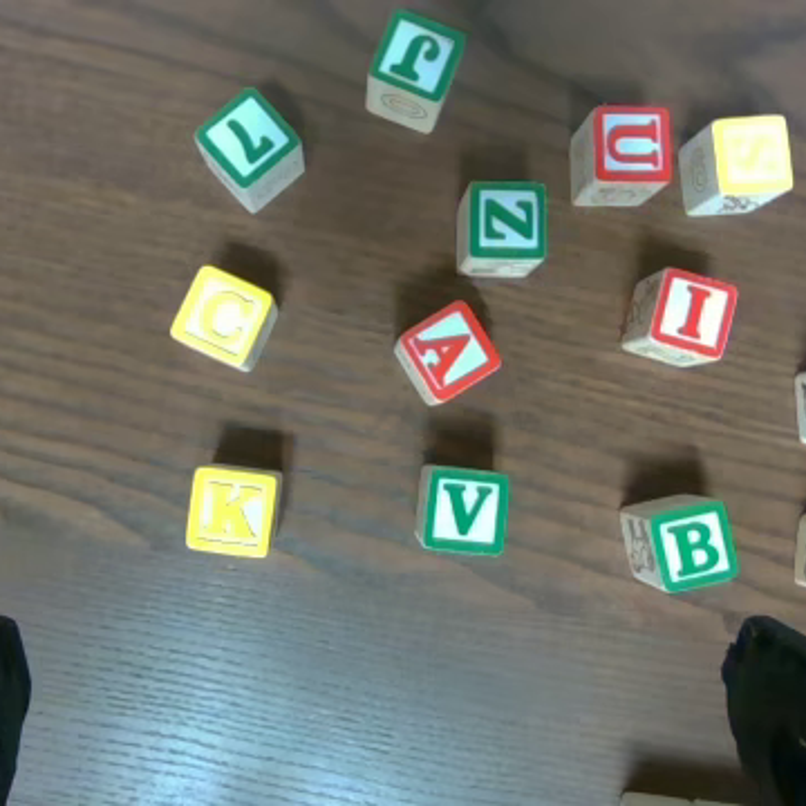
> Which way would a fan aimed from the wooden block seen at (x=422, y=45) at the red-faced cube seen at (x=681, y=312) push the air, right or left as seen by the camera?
right
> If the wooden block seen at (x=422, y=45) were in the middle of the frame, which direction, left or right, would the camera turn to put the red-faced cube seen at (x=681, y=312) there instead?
right
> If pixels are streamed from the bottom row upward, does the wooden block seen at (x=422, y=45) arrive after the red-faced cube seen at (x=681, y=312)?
yes
